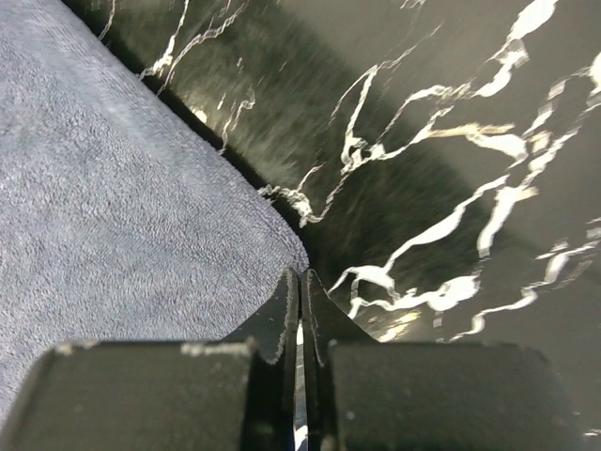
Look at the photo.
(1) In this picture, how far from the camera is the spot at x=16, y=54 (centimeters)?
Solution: around 15.5 cm
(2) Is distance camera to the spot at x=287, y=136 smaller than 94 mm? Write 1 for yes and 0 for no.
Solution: 0
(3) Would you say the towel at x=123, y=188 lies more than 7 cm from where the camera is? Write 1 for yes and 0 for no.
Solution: 1
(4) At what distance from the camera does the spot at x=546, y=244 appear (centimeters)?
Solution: around 15.0 cm
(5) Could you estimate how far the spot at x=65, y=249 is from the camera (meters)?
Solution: around 0.170 m
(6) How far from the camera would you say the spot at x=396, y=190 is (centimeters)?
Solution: around 15.3 cm
